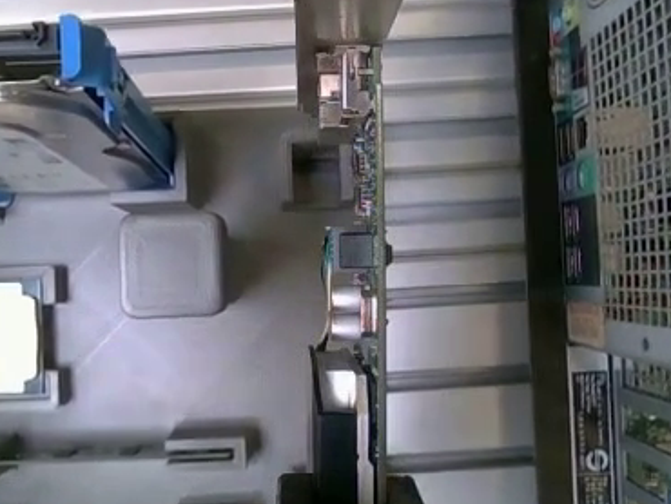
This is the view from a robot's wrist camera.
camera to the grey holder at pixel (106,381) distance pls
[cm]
Somewhere near 32.5 centimeters.

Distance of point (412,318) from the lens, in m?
Around 0.340 meters.

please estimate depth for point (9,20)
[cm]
33.7 centimeters.

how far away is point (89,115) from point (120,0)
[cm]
roughly 15.8 centimeters

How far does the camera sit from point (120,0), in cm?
34.1 centimeters, roughly.

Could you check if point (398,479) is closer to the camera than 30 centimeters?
Yes.

